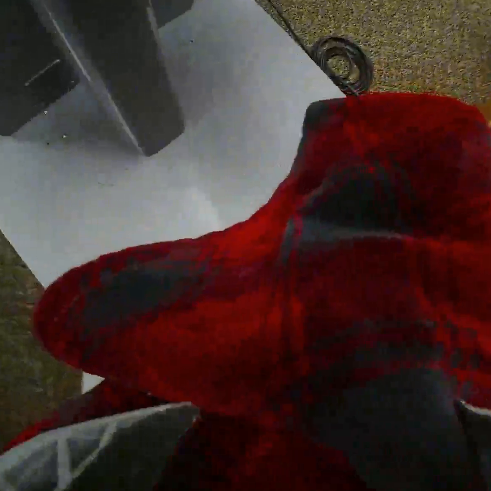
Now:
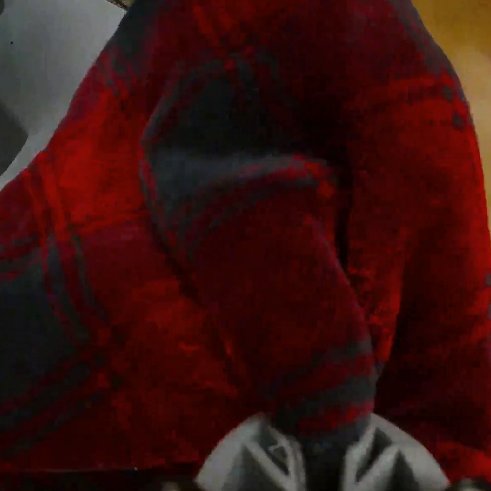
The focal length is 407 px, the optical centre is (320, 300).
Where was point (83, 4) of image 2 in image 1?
[260, 25]
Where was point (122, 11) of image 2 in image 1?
[293, 42]
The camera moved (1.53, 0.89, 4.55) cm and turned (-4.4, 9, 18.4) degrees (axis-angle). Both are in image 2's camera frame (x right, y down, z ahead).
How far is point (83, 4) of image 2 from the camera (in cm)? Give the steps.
In image 1: (260, 25)
Lens distortion: too large to triangulate
Estimated depth ≈ 54.7 cm
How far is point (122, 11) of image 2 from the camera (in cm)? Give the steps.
In image 1: (293, 42)
Lens distortion: too large to triangulate
Estimated depth ≈ 56.8 cm
